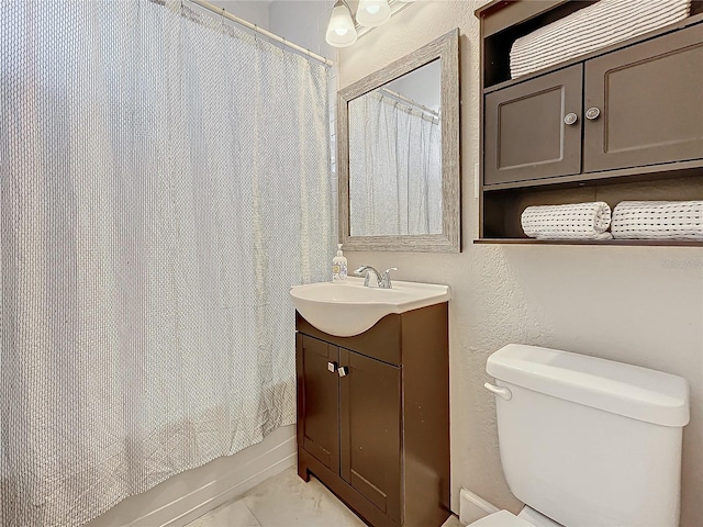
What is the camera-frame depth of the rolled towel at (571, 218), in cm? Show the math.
Edge pixels: (520, 220), (611, 220)
Real size parallel to the image plane ≈ 24.0 cm
Apparent size = 611 − 520 = 91 px
Focal length ≈ 360 px
Distance = focal length × real size / apparent size = 360 × 24.0 / 91 = 94.9 cm
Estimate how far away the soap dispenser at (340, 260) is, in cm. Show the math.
Edge pixels: (339, 243), (339, 281)
Real size parallel to the image plane ≈ 18.7 cm
Apparent size = 281 − 243 = 38 px
Distance = focal length × real size / apparent size = 360 × 18.7 / 38 = 177.2 cm
